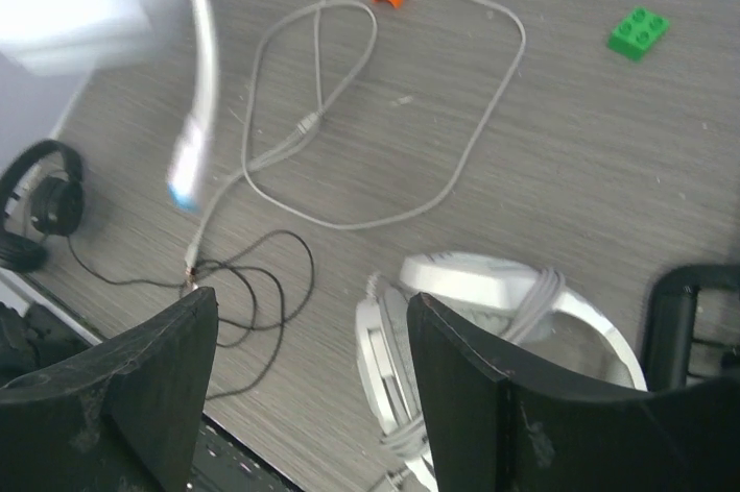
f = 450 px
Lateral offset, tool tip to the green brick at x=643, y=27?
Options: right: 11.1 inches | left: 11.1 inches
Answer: right: 11.1 inches
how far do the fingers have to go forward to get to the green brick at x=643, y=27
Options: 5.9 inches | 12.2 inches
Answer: 12.2 inches
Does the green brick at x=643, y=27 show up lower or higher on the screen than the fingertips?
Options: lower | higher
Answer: higher
